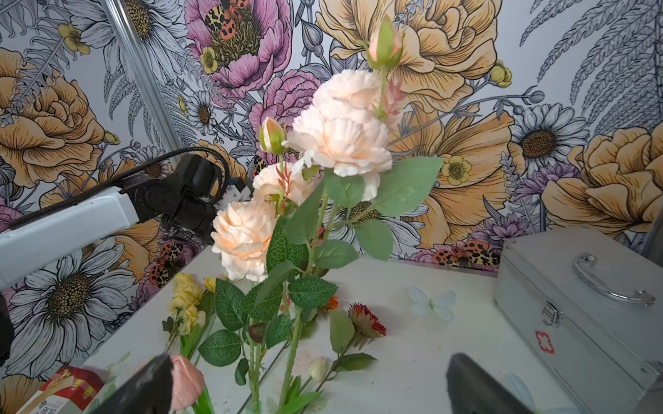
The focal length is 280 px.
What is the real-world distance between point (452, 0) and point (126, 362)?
0.96 metres

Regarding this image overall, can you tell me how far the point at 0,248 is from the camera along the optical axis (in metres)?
0.30

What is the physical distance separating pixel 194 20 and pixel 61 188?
0.51m

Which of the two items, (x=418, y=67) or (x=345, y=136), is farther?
(x=418, y=67)

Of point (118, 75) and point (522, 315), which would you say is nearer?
point (522, 315)

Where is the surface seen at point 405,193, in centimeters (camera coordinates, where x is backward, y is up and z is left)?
(-20.0, 0.9, -5.0)

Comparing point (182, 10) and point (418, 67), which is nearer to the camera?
point (418, 67)

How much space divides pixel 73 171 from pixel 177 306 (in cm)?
41.6

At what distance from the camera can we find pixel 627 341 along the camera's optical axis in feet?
1.24

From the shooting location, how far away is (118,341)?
2.160 feet

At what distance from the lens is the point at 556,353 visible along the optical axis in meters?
0.48

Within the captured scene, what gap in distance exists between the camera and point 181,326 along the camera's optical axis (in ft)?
2.13

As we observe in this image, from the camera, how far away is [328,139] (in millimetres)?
171

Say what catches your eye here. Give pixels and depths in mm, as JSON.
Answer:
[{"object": "pink flowers", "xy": [343, 140], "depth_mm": 169}, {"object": "salmon tulip", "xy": [184, 381], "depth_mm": 243}]

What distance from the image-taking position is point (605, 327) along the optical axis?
1.295ft

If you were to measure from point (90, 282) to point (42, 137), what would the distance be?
35.3 centimetres

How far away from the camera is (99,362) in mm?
615

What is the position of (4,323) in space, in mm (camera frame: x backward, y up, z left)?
(-301, -129, 391)
